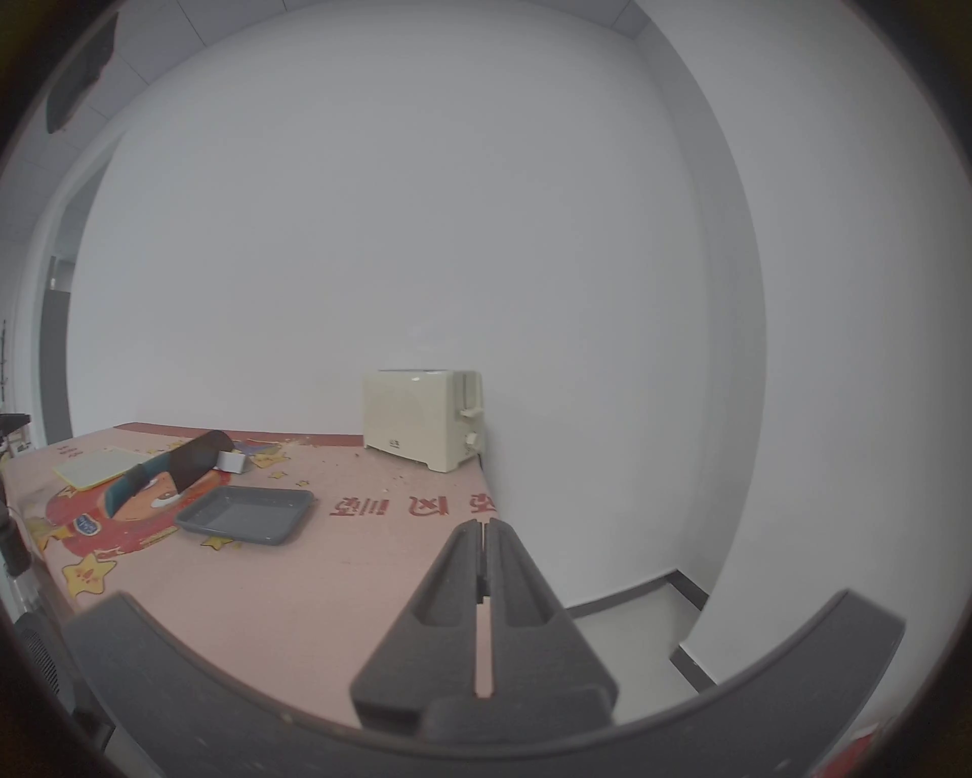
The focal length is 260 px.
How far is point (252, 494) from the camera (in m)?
0.259
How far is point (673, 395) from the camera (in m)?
0.756
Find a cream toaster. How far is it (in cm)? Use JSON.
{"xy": [419, 418], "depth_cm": 41.9}
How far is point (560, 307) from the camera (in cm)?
66.2
